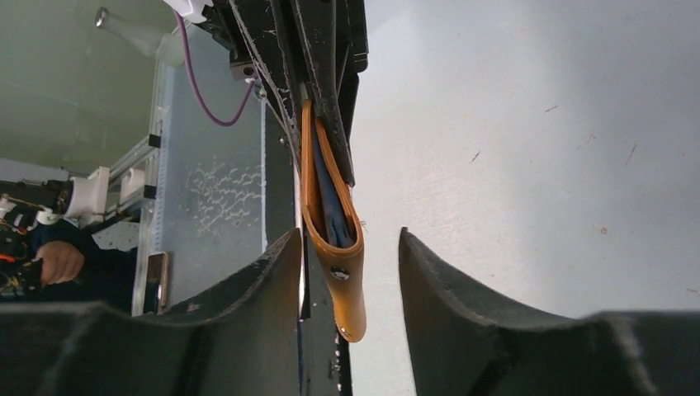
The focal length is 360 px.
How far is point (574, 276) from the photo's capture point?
25.9 cm

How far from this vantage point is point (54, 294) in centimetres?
75.1

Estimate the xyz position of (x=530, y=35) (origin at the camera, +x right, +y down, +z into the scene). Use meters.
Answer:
(0.156, -0.143, 0.311)

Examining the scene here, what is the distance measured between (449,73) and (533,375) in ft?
1.157

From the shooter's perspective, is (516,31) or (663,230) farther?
(516,31)

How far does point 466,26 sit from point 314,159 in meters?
0.293

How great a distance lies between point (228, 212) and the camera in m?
0.568

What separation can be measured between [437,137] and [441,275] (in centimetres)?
27.6

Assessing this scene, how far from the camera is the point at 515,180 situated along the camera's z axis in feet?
0.978

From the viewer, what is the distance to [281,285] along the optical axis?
0.103m

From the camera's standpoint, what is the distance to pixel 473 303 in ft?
0.256

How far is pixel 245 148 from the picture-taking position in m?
0.569

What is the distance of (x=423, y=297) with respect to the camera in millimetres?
98

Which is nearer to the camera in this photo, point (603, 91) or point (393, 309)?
point (603, 91)

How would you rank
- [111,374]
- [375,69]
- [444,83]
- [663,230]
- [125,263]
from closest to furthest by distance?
[111,374] → [663,230] → [444,83] → [375,69] → [125,263]

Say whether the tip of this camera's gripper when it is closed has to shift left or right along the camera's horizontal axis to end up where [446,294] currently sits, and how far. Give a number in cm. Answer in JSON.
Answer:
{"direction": "right", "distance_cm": 2.3}

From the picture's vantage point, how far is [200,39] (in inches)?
30.56

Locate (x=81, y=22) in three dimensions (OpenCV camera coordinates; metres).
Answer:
(-0.897, -0.579, 1.162)

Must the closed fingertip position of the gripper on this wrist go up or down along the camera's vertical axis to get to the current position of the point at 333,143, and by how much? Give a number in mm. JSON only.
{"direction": "up", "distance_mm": 40}

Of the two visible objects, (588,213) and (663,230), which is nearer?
(663,230)

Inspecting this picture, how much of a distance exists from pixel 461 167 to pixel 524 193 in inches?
2.41

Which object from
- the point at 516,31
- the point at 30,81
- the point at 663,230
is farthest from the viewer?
the point at 30,81

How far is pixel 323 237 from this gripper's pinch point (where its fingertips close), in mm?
21

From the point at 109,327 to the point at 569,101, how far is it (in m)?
0.328

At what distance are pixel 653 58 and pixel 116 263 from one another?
1021mm

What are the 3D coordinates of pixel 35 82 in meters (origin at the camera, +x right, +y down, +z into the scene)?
(-1.174, -0.430, 1.304)

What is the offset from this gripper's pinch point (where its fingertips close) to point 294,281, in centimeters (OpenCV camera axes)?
(-1.9, 1.2, -2.5)
